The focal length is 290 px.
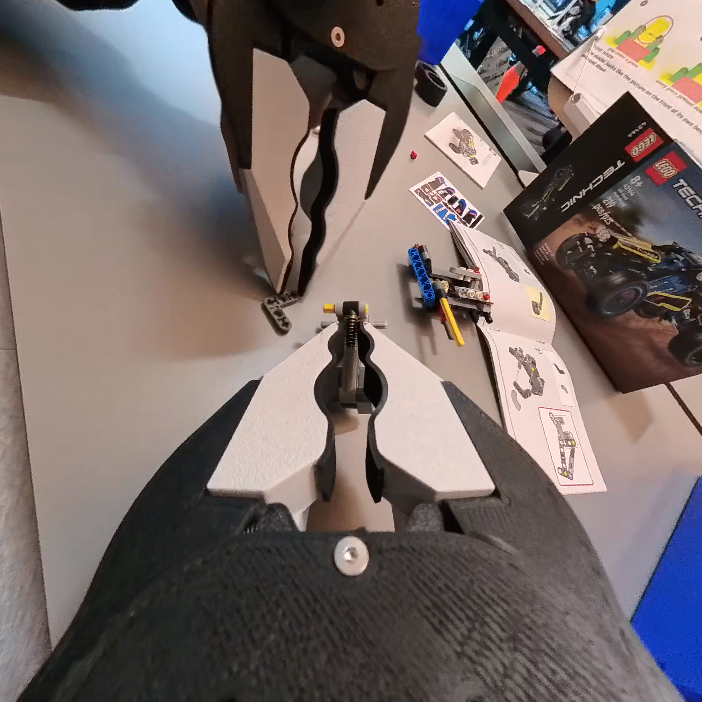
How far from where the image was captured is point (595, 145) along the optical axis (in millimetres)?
296

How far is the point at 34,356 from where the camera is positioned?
11.7 cm

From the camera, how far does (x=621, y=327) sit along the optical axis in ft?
0.993

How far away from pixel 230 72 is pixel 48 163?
0.117m

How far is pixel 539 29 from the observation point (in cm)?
137.7

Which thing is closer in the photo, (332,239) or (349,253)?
(332,239)

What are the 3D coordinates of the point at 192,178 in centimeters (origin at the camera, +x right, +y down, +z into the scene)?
(-10.2, -11.0, 18.9)

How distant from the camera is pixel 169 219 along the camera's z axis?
0.169 meters

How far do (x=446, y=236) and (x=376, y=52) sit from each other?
0.625ft

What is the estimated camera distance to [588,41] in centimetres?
37.7

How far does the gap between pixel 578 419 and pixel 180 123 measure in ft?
1.284

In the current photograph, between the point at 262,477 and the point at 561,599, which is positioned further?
the point at 262,477

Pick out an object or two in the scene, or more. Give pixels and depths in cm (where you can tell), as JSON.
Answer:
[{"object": "half-built chassis", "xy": [448, 289]}, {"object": "spring shock sub-assembly", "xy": [351, 315]}, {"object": "small leaflet", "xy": [461, 150], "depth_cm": 41.2}]

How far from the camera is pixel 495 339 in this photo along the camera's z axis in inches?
9.86

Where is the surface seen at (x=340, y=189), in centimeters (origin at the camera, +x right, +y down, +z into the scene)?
(-0.5, -8.4, 15.4)

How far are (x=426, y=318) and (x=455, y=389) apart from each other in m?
0.148

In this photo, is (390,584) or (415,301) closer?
(390,584)

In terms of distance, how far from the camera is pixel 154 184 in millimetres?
175
